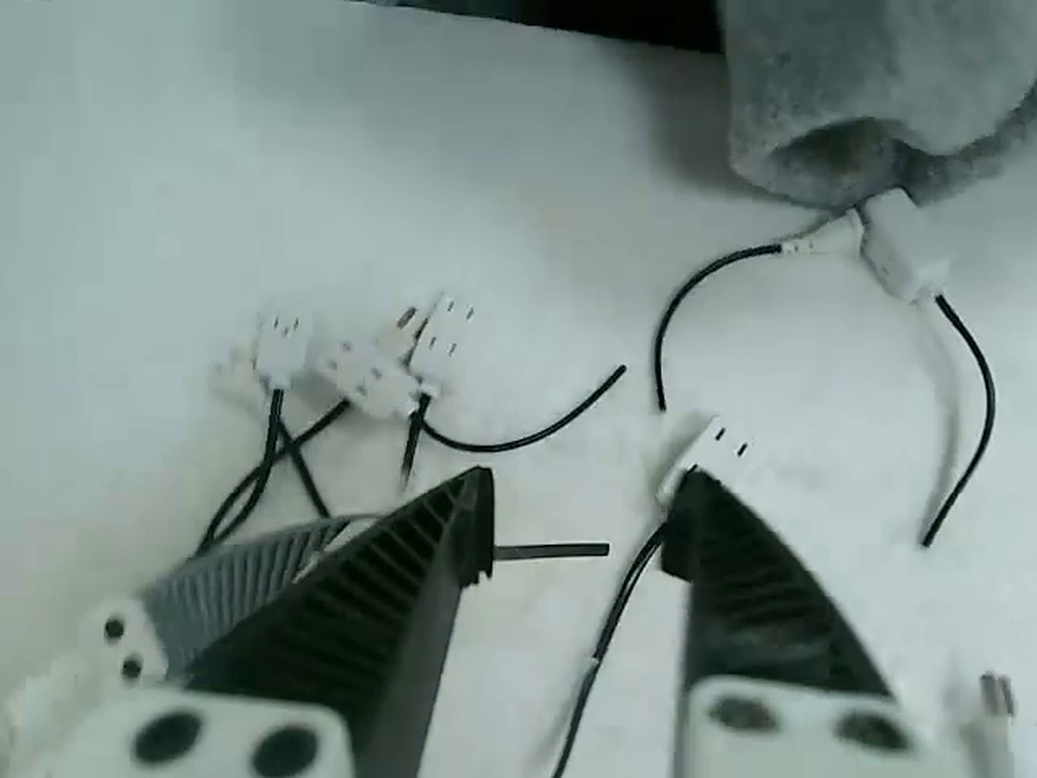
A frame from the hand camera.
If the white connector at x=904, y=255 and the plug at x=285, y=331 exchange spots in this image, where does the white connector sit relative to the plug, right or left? left
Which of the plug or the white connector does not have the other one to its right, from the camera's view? the white connector
